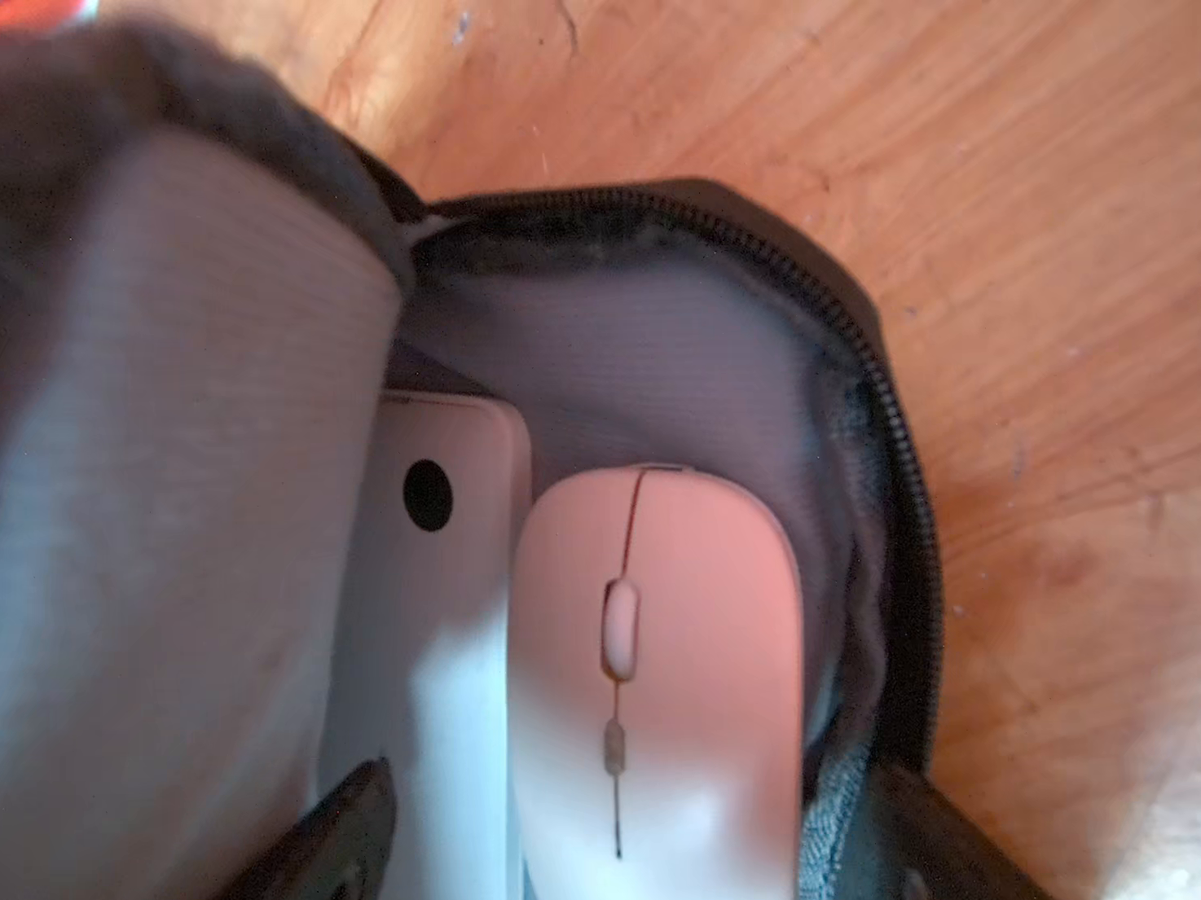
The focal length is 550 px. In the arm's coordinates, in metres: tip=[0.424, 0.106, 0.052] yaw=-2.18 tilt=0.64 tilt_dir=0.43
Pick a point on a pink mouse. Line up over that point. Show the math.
Pink mouse: pixel (653, 644)
Spot straight below the gripper: (671, 763)
Gap right in the picture ≈ -0.006 m
Gap up in the picture ≈ 0.019 m
Picture right, in the arm's axes = (cos(yaw), sin(yaw)) = (cos(-2.18), sin(-2.18)) = (-0.572, -0.820)
Picture up, in the arm's axes = (-sin(yaw), cos(yaw)) = (0.820, -0.572)
Move = gap right × picture right + gap up × picture up = -0.006 × (-0.572, -0.820) + 0.019 × (0.820, -0.572) = (0.019, -0.006) m
Target = tip + move = (0.424, 0.106) + (0.019, -0.006) = (0.443, 0.100) m
Distance to move = √(0.019² + (-0.006)²) = 0.01992 m
Lined up before moving (within 0.02 m)? 0.01992 < 0.02, so yes
